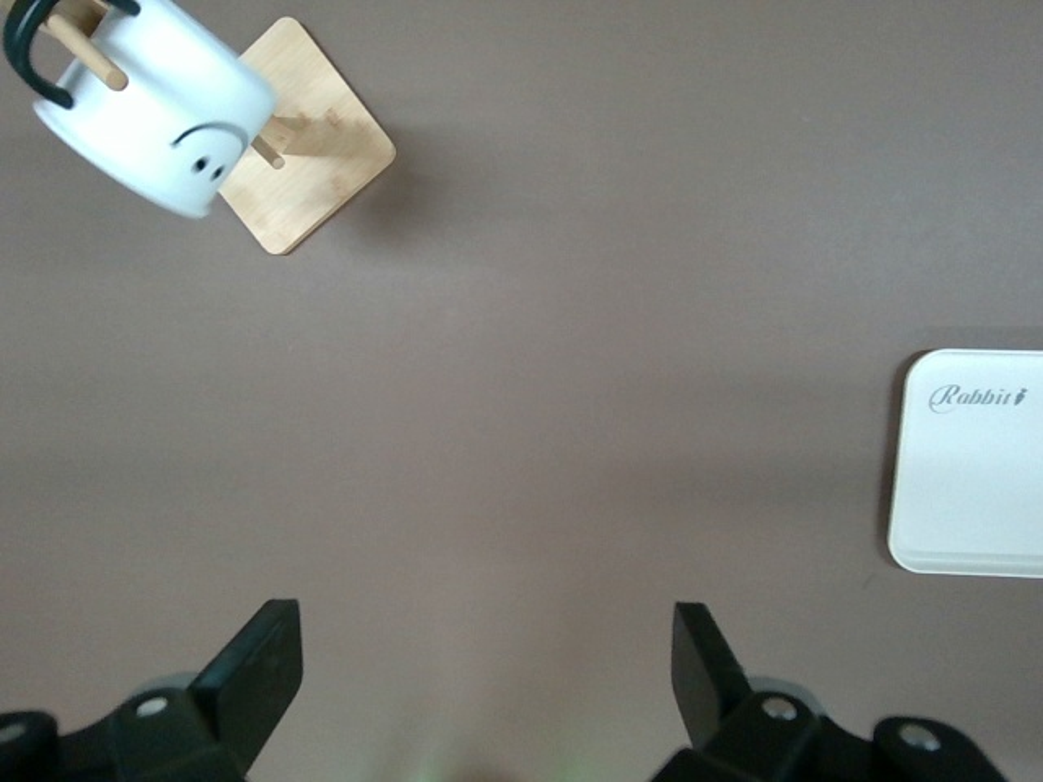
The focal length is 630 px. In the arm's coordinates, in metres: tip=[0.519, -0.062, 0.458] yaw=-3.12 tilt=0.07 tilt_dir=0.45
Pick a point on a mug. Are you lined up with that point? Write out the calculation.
Mug: pixel (168, 137)
Going straight down, the gripper lands at: (547, 405)
Error right in the image ≈ -0.179 m
Error up in the image ≈ 0.178 m
Image right, in the arm's axes = (cos(yaw), sin(yaw)) = (cos(-3.12), sin(-3.12)) = (-1.000, -0.022)
Image up, in the arm's axes = (-sin(yaw), cos(yaw)) = (0.022, -1.000)
Move = error right · image right + error up · image up = -0.179 · (-1.000, -0.022) + 0.178 · (0.022, -1.000) = (0.183, -0.174) m
Target = tip + move = (0.519, -0.062) + (0.183, -0.174) = (0.702, -0.236) m
Distance to move = √(0.183² + (-0.174)²) = 0.253 m
Lined up (within 0.02 m)? 0.253 ≥ 0.02, so no
